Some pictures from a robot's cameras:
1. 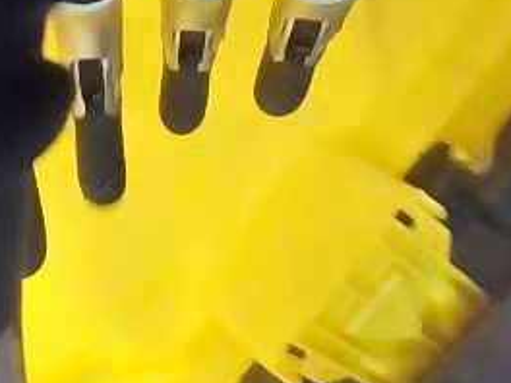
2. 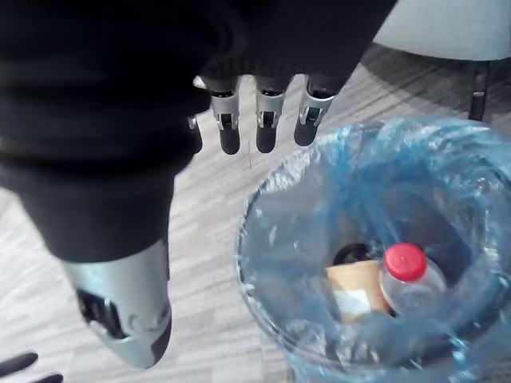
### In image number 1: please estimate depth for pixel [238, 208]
23.2 centimetres.

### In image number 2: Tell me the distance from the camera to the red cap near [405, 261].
24.1 centimetres.

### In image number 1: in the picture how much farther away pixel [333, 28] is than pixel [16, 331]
9.1 centimetres.

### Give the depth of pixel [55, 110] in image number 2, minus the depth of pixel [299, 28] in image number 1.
-10.8 centimetres.

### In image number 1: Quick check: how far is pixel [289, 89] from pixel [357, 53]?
8.1 centimetres.

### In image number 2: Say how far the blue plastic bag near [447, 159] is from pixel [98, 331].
25.5 centimetres.

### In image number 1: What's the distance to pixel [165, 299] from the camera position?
22.5 centimetres.

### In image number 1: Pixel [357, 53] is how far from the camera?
24.0 centimetres.

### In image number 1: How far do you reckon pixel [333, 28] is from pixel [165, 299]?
12.0 centimetres.

